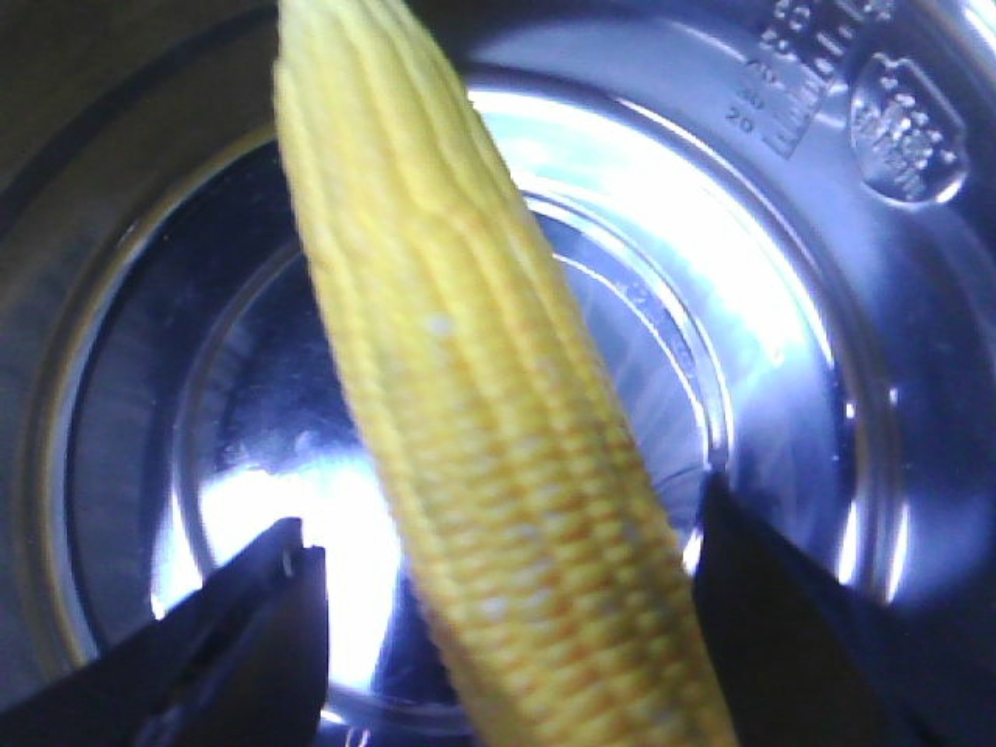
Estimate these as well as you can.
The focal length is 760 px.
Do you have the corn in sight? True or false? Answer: True.
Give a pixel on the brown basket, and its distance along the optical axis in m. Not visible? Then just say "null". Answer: null
